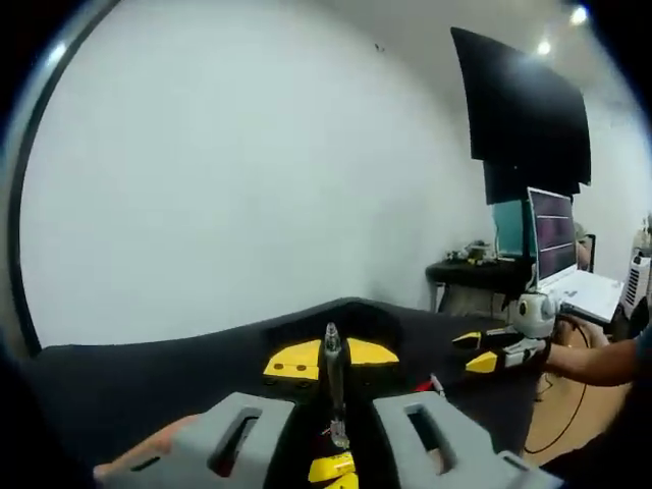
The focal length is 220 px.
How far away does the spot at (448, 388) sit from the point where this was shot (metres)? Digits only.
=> 0.251
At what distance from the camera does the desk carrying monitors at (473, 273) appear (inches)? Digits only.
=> 40.1
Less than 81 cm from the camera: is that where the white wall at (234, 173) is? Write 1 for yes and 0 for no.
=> 1
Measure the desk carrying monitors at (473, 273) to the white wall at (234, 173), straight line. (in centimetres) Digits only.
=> 123.2
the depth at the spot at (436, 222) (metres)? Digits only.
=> 1.280
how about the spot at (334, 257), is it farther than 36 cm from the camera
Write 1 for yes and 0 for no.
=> 1
